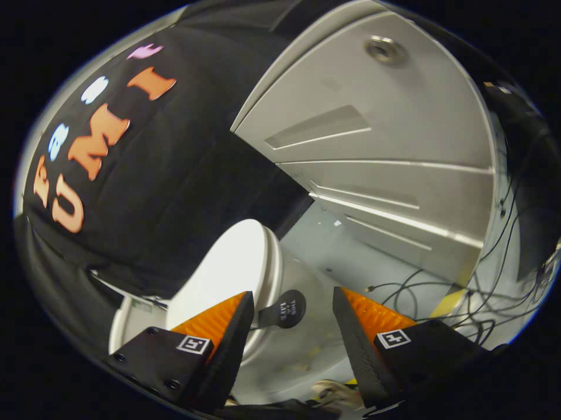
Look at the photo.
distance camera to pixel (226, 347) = 0.07 metres
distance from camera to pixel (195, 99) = 0.51 metres
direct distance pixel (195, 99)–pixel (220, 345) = 0.74 metres
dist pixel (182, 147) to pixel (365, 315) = 0.69 metres
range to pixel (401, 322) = 0.07 metres
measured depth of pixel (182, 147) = 0.56 metres
